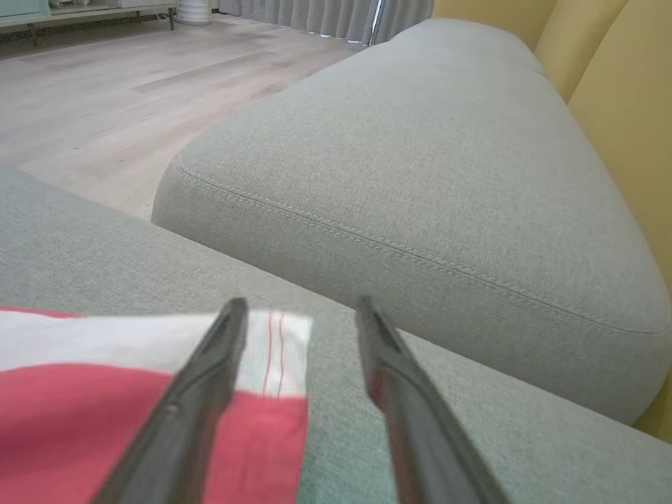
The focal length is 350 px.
Q: How far into the scene is pixel (134,352), counting from the camera?
A. 23 cm
B. 13 cm
C. 5 cm
D. 8 cm
A: B
Q: How far into the scene is pixel (625,469), counting from the camera?
A. 31 cm
B. 16 cm
C. 22 cm
A: B
Q: How far into the scene is pixel (302,400), counting from the camera?
A. 29 cm
B. 112 cm
C. 57 cm
D. 14 cm
A: D
Q: How far into the scene is pixel (458,244), counting from the camera?
A. 32 cm
B. 58 cm
A: A
Q: How far into the scene is pixel (647,173), counting from the camera?
A. 109 cm
B. 53 cm
C. 26 cm
D. 13 cm
A: B
Q: How far into the scene is pixel (600,342), counting from the camera?
A. 61 cm
B. 254 cm
C. 30 cm
D. 124 cm
A: C
Q: What is the true 3D distance from pixel (600,342) to pixel (542,461)?
A. 40 cm
B. 20 cm
A: B
